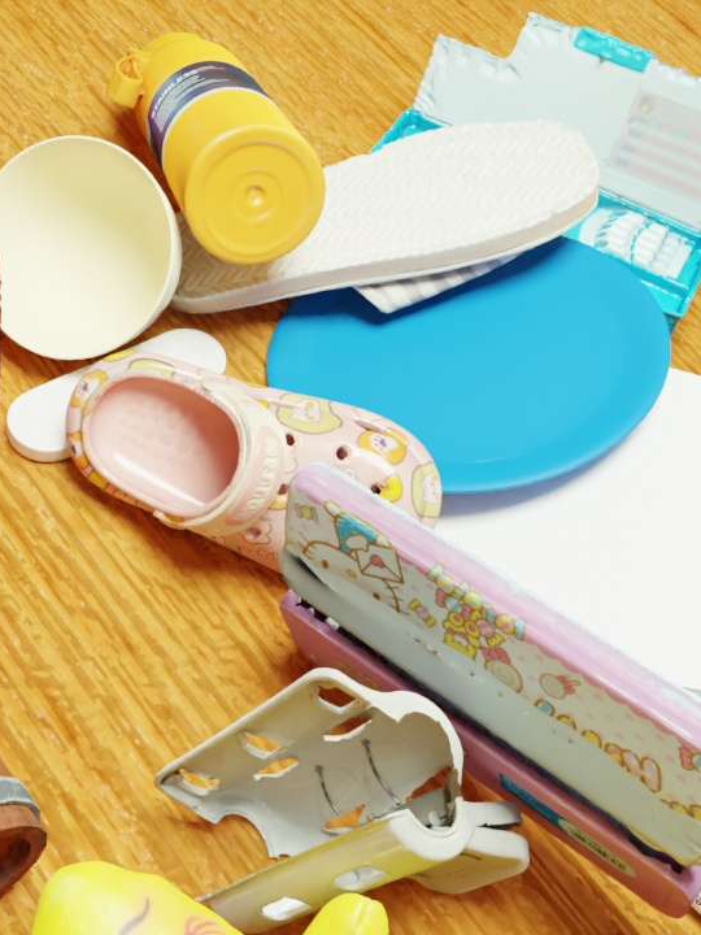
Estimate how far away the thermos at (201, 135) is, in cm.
70.1
